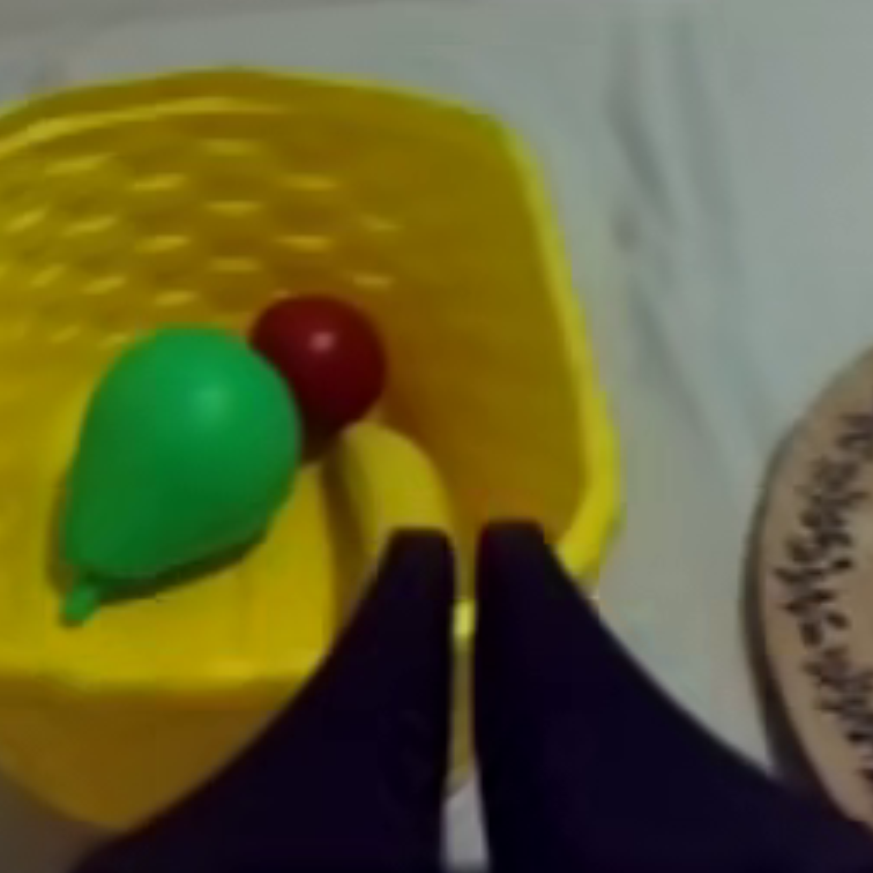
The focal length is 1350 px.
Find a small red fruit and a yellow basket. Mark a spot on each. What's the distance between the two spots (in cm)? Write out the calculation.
Small red fruit: pixel (316, 341), depth ≈ 43.0 cm
Yellow basket: pixel (161, 199), depth ≈ 45.4 cm
Difference across the image ≈ 7.3 cm
Depth difference = 45.4 - 43.0 = 2.4 cm
Total distance = sqrt(difference across the image^2 + depth difference^2) = sqrt(7.3^2 + 2.4^2) = 7.7 cm
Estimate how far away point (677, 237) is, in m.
0.535
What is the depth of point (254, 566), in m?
0.412
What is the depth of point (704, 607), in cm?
39.2
